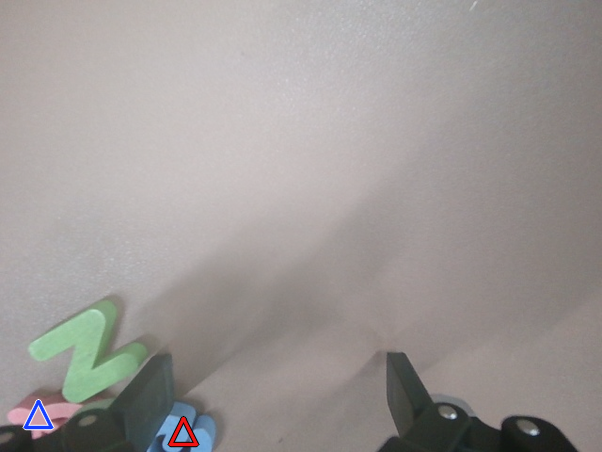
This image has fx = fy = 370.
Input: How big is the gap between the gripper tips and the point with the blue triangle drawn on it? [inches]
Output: about 3.8 inches
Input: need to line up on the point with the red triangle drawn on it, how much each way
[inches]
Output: left by 1.4 inches, down by 0.7 inches
